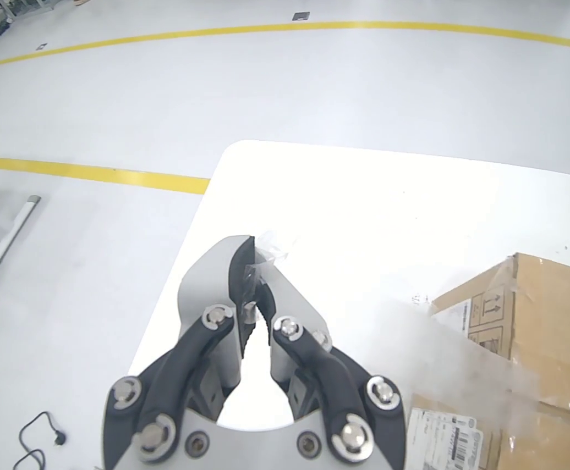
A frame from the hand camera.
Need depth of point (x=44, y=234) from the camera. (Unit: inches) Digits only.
50.7
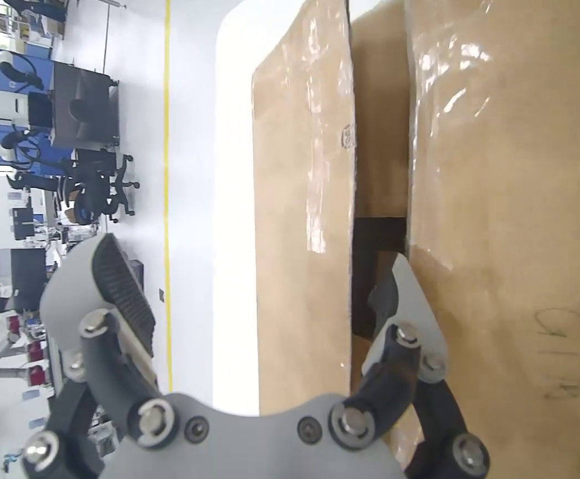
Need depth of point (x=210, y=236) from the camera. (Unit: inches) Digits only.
68.7
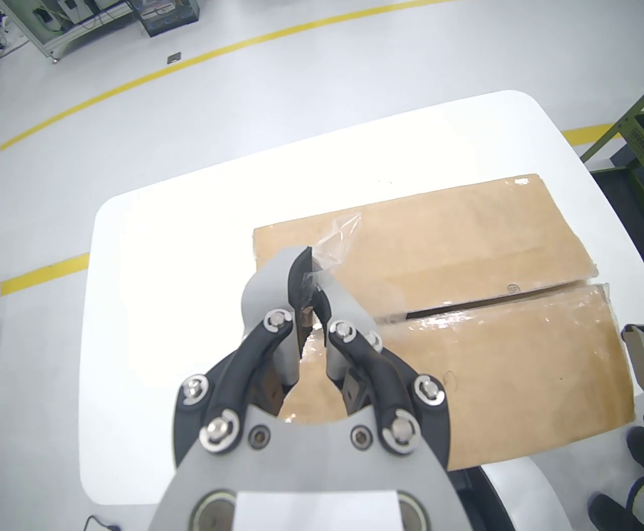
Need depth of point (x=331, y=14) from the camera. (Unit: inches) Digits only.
66.2
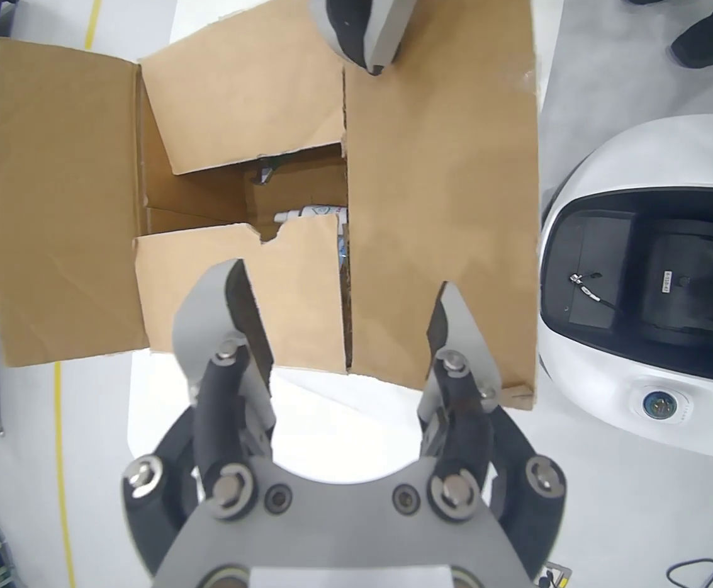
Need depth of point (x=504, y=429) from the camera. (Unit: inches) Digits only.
3.1
